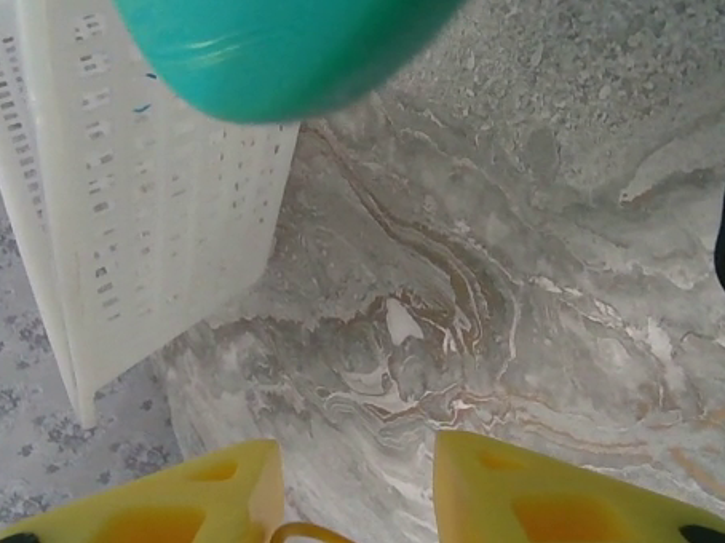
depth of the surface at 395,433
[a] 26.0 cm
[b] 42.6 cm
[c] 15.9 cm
[a] 26.0 cm
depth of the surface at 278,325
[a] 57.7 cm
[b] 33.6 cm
[b] 33.6 cm
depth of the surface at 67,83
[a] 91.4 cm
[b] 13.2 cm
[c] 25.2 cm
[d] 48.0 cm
[b] 13.2 cm
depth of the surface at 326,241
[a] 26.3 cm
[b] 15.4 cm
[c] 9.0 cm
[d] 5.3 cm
[a] 26.3 cm
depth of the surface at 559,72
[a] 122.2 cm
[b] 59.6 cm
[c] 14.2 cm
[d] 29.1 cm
[c] 14.2 cm
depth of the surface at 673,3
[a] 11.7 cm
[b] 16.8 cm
[a] 11.7 cm
